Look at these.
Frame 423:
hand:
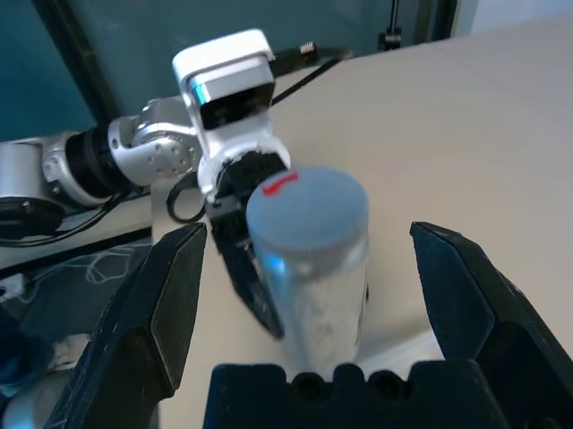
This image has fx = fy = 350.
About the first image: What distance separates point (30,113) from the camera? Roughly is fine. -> about 1.12 m
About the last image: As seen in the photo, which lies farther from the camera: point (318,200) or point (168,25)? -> point (168,25)
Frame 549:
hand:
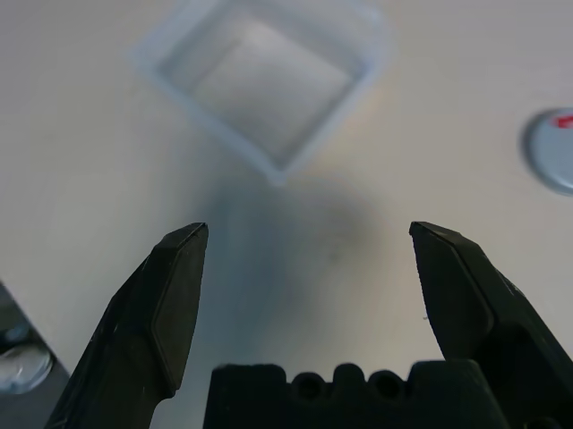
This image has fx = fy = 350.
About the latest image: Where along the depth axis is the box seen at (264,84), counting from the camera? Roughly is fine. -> about 0.21 m
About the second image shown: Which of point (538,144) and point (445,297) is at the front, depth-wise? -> point (445,297)
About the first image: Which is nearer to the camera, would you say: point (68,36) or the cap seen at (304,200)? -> the cap seen at (304,200)
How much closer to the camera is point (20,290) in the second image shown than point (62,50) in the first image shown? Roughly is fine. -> 0.87 m
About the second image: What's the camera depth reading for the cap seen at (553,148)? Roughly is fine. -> about 0.18 m
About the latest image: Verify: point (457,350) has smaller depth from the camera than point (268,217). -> yes
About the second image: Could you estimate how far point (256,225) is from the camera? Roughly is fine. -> about 0.18 m
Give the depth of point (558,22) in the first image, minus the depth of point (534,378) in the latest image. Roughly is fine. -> 0.71 m
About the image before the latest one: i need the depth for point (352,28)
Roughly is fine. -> about 1.29 m
